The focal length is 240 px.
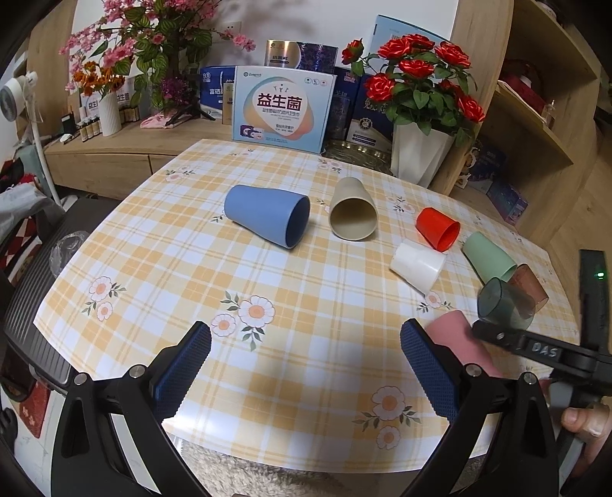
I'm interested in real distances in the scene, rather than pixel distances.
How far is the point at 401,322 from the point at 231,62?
3.354 feet

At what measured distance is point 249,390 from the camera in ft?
0.617

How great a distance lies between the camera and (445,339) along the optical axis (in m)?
0.205

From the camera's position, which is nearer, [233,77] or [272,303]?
[272,303]

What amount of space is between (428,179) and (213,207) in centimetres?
54.1

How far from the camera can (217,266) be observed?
28.0 centimetres

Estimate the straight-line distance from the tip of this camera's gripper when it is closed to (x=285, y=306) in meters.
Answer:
0.131

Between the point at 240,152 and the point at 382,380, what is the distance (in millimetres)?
535

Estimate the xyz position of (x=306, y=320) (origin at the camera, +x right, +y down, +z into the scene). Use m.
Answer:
(0.002, 0.072, 0.250)

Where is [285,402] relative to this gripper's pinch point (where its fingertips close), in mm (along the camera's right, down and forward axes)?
(-17, 102, 56)

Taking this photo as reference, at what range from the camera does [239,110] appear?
56.5 cm

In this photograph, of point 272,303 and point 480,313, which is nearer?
point 272,303

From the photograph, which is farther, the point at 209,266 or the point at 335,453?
the point at 209,266

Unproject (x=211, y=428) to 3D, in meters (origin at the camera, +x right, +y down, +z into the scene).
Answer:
(-0.083, 0.155, 0.154)

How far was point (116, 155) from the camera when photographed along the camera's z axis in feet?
1.931

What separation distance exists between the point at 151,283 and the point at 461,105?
619mm

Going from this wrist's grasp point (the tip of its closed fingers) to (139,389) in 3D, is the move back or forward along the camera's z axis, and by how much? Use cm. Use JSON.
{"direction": "back", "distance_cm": 7.6}

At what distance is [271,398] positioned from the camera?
186 mm

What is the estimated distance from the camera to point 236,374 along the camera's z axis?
0.196m

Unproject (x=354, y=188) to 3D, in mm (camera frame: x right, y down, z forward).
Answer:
(75, -99, 339)

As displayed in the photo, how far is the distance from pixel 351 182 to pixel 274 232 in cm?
16.9

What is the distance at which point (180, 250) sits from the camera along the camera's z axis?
11.20 inches

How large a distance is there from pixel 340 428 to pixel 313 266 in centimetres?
19.8

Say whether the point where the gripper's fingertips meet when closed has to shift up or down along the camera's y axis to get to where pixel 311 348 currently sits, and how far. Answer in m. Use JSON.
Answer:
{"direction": "down", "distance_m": 0.062}

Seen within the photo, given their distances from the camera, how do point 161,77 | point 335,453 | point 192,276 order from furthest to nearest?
1. point 161,77
2. point 192,276
3. point 335,453

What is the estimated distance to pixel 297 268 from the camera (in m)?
0.298

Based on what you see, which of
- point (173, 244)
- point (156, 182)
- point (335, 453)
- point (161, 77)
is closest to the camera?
point (335, 453)
